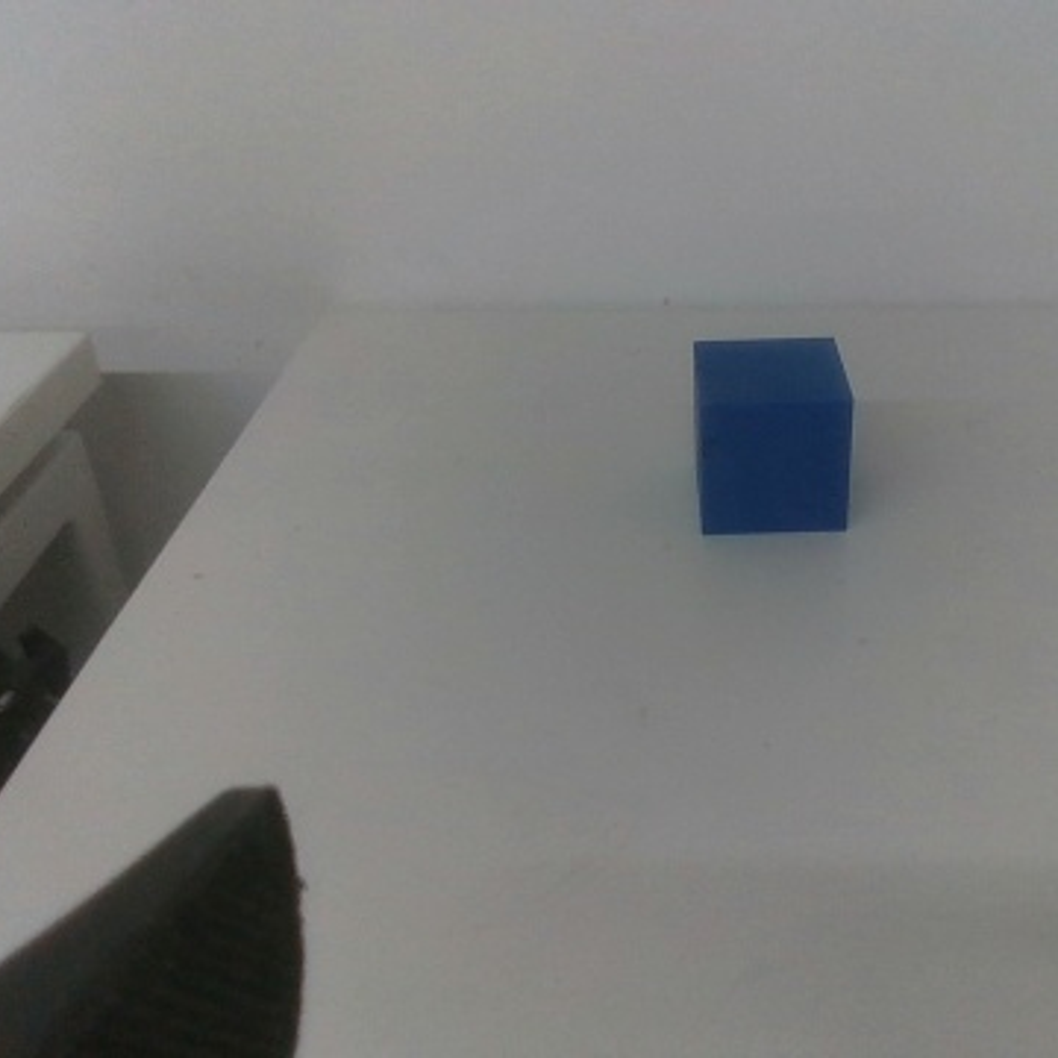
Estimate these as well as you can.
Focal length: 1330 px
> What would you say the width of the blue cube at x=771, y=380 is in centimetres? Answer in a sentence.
The physical width of the blue cube at x=771, y=380 comes out to 5.0 centimeters.
